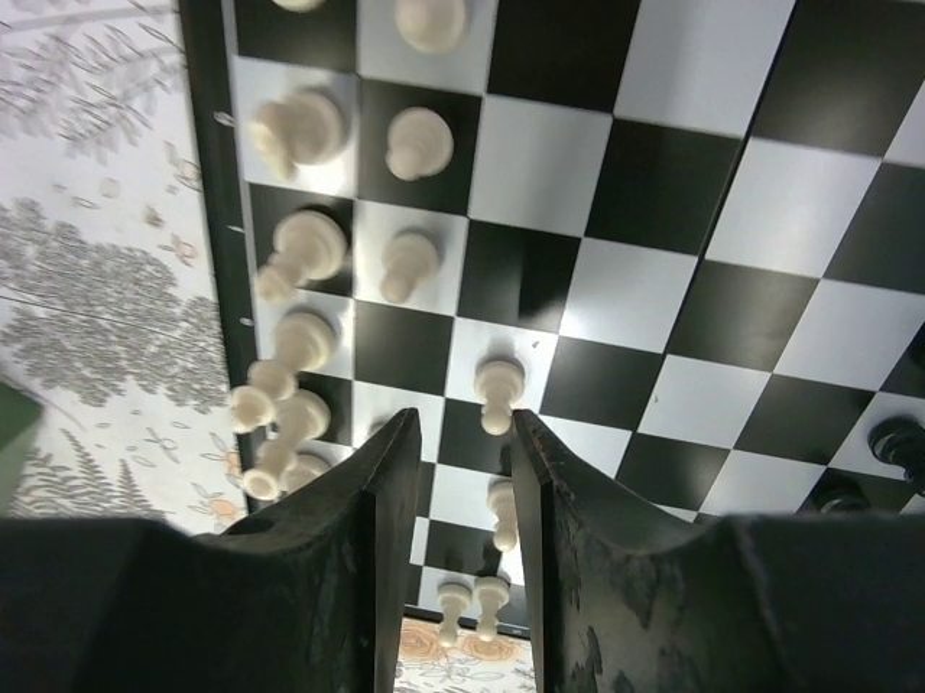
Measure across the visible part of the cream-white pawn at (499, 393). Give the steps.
Actual span ≈ 2.3 cm
Edge pixels: (499, 361), (499, 435)
Span in pixels = 435 − 361 = 74 px
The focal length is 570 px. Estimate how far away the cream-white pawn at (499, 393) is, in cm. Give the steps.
Depth = focal length × actual span / span in pixels = 570 × 2.3 / 74 = 17.7 cm
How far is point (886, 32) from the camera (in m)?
0.120
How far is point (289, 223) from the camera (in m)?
0.157
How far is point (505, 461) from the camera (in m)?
0.203
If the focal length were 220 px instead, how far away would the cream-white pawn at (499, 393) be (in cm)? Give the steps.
Depth = focal length × actual span / span in pixels = 220 × 2.3 / 74 = 6.8 cm
